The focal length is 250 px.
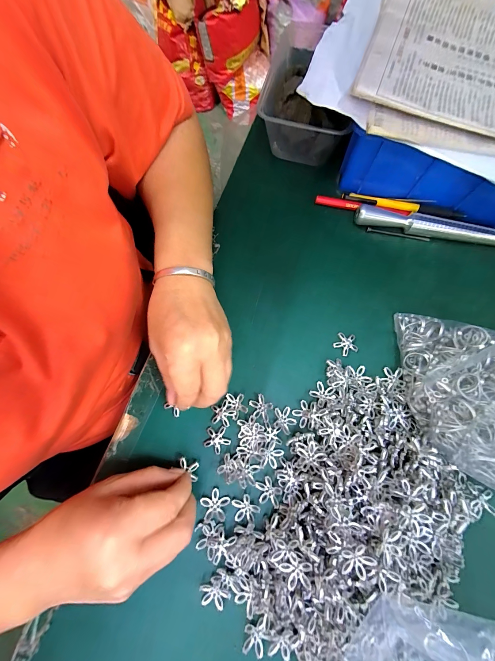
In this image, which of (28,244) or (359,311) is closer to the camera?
(28,244)

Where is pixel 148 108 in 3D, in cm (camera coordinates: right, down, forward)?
(-7.8, -17.5, 20.0)

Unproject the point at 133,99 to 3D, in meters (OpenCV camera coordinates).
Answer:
(-0.084, -0.169, 0.185)

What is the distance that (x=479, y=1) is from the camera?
256 millimetres

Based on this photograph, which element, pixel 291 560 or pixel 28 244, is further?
pixel 291 560

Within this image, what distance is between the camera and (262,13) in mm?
1192

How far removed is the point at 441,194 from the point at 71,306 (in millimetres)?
380

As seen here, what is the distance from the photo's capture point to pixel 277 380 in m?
0.264

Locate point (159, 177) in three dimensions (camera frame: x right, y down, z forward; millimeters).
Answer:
(-79, -137, 226)

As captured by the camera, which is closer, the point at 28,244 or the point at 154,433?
the point at 28,244

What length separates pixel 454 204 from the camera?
11.25 inches

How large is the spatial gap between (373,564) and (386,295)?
0.245m

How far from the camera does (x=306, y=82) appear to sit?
243mm

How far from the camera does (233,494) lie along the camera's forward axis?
238 mm

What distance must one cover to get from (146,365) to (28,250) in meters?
0.146

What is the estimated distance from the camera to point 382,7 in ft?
0.866

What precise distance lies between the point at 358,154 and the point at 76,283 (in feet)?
0.982

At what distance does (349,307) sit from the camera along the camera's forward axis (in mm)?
286

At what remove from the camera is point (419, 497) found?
7.81 inches

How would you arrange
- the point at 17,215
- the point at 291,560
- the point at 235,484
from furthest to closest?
the point at 235,484 → the point at 291,560 → the point at 17,215

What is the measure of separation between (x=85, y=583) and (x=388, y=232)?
412 millimetres

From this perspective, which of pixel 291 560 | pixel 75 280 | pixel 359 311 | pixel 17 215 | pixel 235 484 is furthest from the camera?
pixel 359 311

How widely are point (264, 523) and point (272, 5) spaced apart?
1900mm
